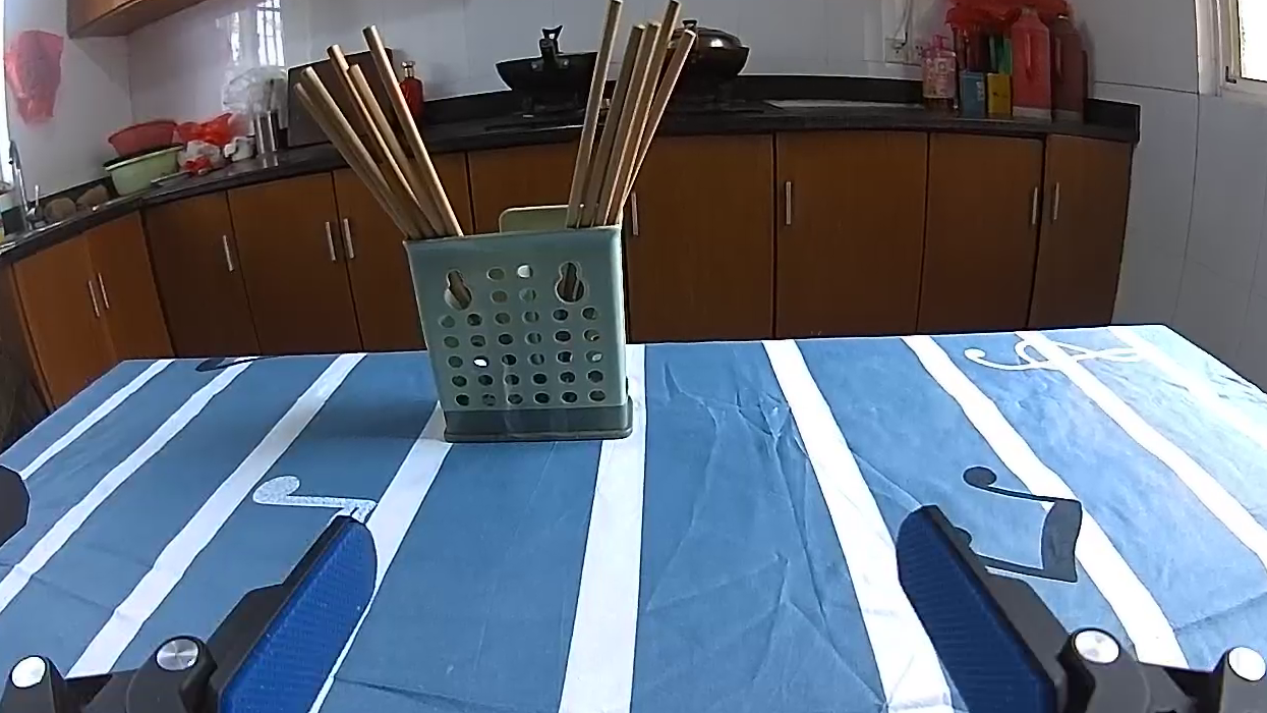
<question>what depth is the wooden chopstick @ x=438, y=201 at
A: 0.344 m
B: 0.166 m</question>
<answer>A: 0.344 m</answer>
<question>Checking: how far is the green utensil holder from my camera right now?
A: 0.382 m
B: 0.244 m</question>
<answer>A: 0.382 m</answer>
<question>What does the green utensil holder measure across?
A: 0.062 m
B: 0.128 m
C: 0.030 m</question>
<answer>B: 0.128 m</answer>
